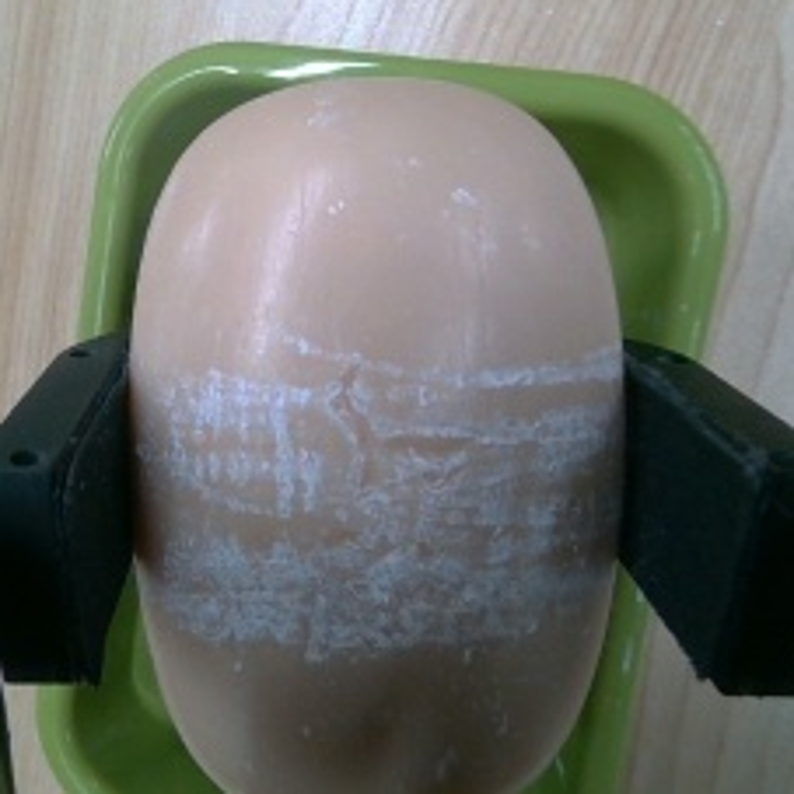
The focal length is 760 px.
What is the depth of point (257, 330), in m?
0.07
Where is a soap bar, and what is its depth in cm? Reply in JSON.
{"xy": [376, 327], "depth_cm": 6.4}
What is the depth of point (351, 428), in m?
0.07
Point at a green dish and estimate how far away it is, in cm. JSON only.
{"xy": [631, 141], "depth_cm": 10.4}
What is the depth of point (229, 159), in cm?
7.1
